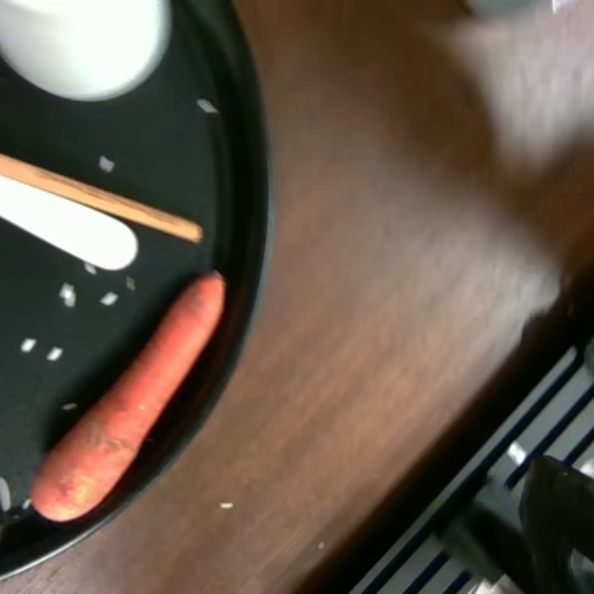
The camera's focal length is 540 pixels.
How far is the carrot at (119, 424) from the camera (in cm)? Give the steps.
True size ≈ 12.2 cm
Edges: (43, 516), (223, 299)
Apparent size = sqrt((223 - 43)^2 + (516 - 299)^2) = 282 px
Depth = focal length * true size / apparent size = 540 * 12.2 / 282 = 23.4 cm
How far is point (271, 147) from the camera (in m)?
0.241
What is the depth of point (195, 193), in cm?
24.9
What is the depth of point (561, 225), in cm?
29.4
